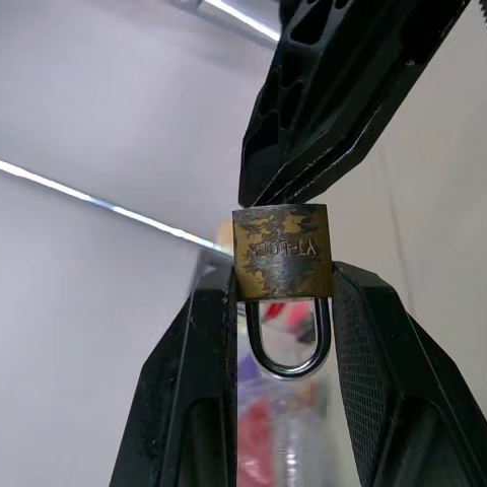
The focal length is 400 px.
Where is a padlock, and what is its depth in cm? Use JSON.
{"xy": [282, 246], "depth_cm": 10.1}
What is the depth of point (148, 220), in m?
0.911
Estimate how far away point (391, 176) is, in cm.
44.5
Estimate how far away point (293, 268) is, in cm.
10.0
